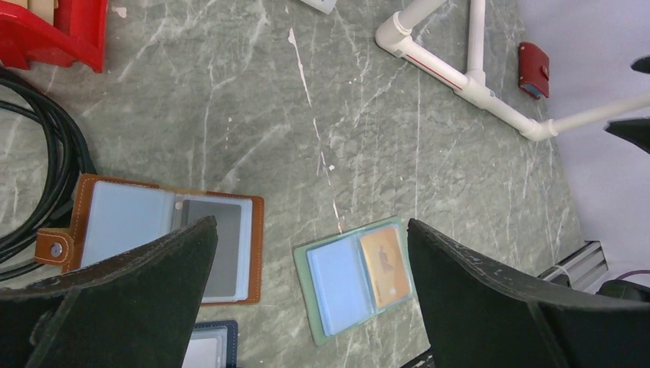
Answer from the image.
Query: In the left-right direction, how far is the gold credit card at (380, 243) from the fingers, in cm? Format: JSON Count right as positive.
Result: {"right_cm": 7.4}
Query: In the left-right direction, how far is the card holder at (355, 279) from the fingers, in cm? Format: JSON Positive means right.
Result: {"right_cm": 4.1}
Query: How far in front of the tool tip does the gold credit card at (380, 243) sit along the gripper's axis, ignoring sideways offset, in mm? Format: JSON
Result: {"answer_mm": 121}
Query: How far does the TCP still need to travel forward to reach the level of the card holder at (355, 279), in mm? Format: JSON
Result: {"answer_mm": 75}
